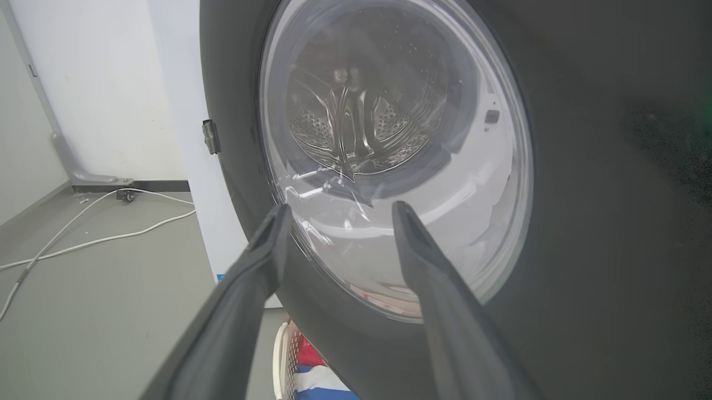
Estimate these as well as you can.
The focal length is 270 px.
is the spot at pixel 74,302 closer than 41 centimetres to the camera No
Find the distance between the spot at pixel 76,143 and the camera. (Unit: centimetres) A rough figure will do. 94 centimetres
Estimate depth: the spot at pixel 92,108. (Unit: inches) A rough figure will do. 35 inches
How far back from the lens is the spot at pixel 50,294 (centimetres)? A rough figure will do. 65 centimetres
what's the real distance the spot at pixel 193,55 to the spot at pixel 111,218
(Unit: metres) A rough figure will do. 0.90 metres
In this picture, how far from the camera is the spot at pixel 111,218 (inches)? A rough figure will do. 37 inches
